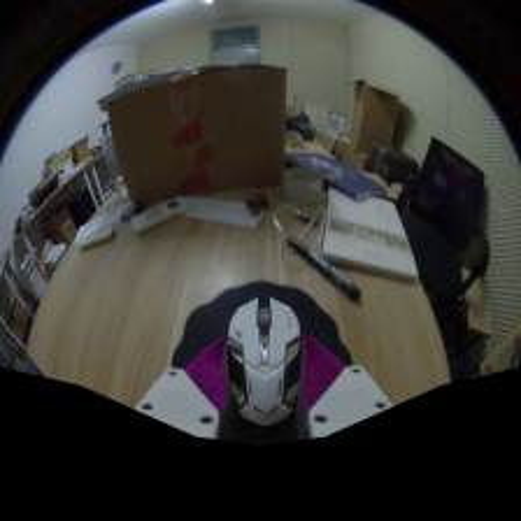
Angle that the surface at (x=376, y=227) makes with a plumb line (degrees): 89 degrees
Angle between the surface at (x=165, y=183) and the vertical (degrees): 3 degrees
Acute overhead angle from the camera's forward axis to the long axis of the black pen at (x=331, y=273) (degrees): 35 degrees
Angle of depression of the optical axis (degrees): 46 degrees
